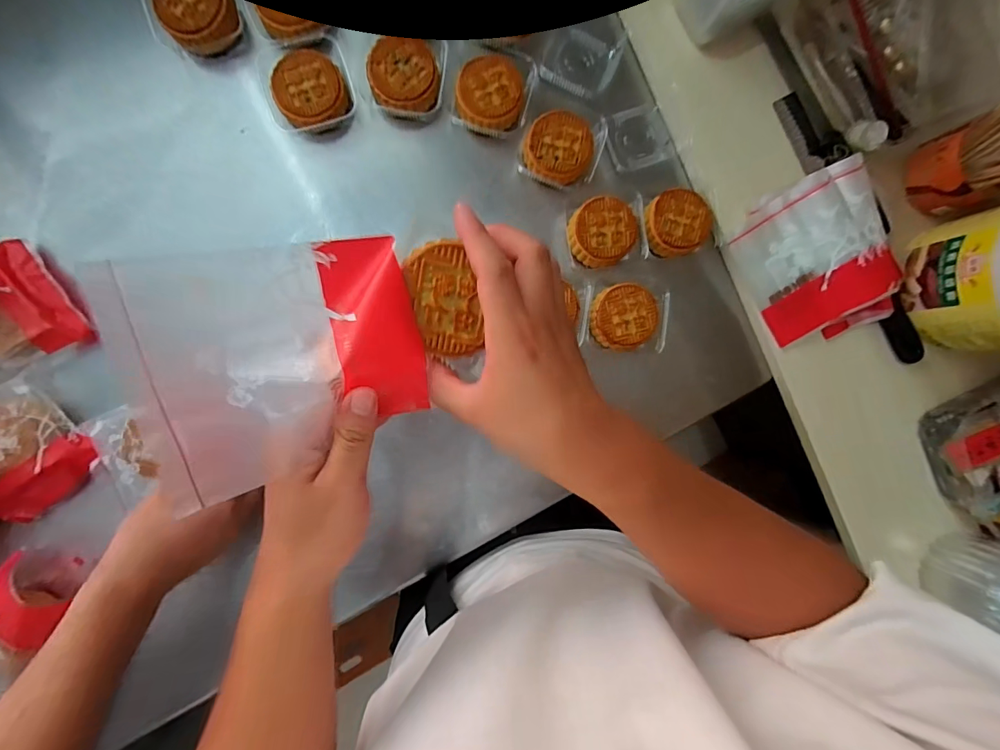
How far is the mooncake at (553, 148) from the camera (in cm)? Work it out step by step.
Edge pixels: (557, 109), (557, 187)
Real span ≈ 8.0 cm
Apparent span = 187 - 109 = 78 px
Focal length ≈ 430 px
Distance from the camera = focal length × real span / apparent span = 430 × 8.0 / 78 = 44.1 cm
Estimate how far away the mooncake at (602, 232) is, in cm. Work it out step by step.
Edge pixels: (601, 195), (601, 268)
Real span ≈ 7.5 cm
Apparent span = 268 - 195 = 73 px
Distance from the camera = focal length × real span / apparent span = 430 × 7.5 / 73 = 44.2 cm
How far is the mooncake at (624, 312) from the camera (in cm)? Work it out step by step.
Edge pixels: (589, 315), (660, 315)
Real span ≈ 7.5 cm
Apparent span = 660 - 589 = 71 px
Distance from the camera = focal length × real span / apparent span = 430 × 7.5 / 71 = 45.4 cm
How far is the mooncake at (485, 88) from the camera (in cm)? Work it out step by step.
Edge pixels: (492, 53), (493, 133)
Real span ≈ 8.1 cm
Apparent span = √((493 - 492)² + (133 - 53)²) = 80 px
Distance from the camera = focal length × real span / apparent span = 430 × 8.1 / 80 = 43.5 cm
